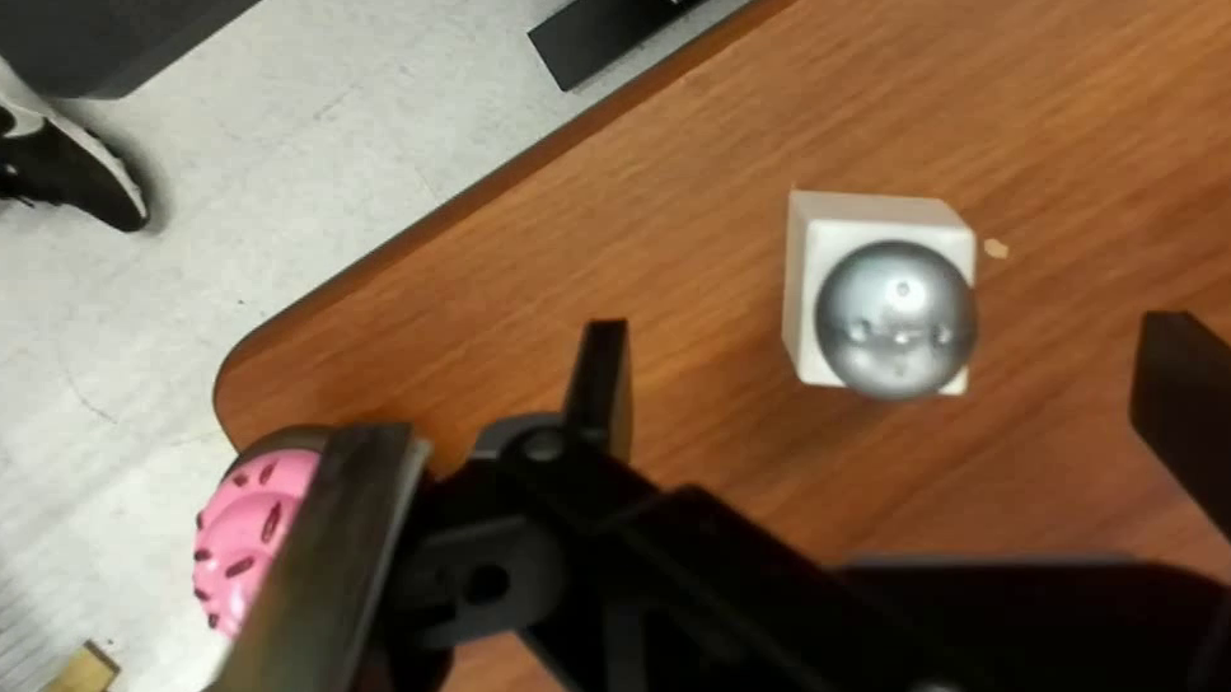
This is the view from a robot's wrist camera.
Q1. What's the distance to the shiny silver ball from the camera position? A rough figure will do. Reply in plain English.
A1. Its depth is about 14cm.

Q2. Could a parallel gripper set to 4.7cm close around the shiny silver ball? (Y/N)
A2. Y

